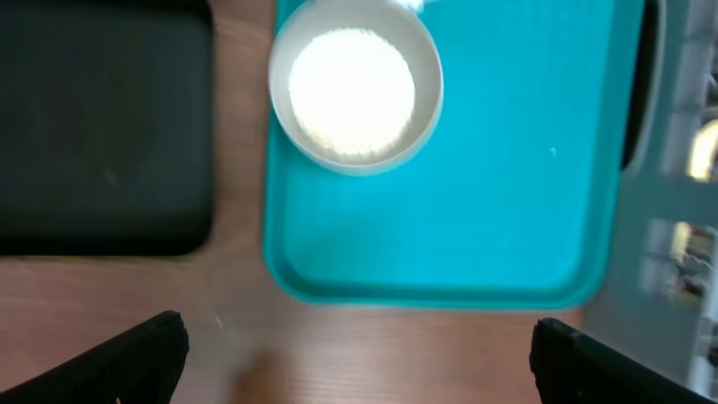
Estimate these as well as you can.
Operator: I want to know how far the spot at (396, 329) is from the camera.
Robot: Roughly 327 mm.
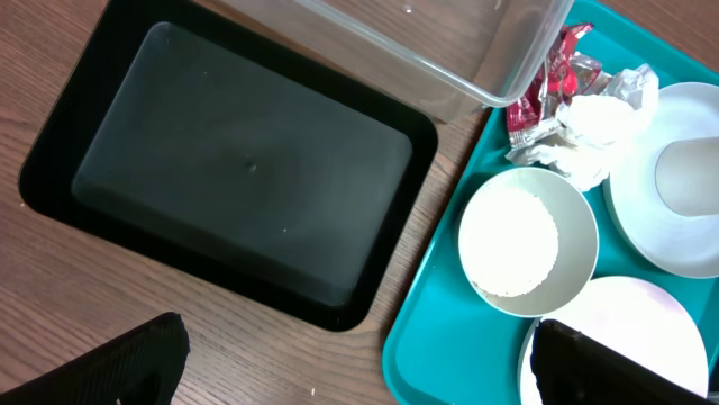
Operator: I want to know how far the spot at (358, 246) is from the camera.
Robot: Roughly 320 mm.
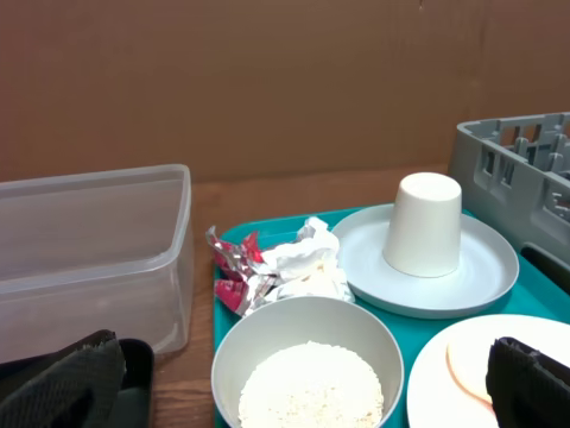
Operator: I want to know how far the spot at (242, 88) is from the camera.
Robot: Roughly 569 mm.
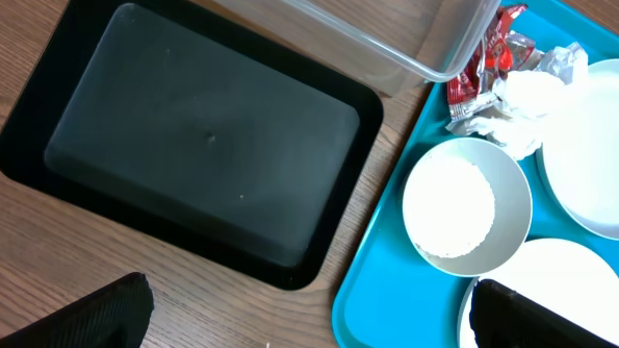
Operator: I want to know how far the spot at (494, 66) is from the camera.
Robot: Roughly 309 mm.
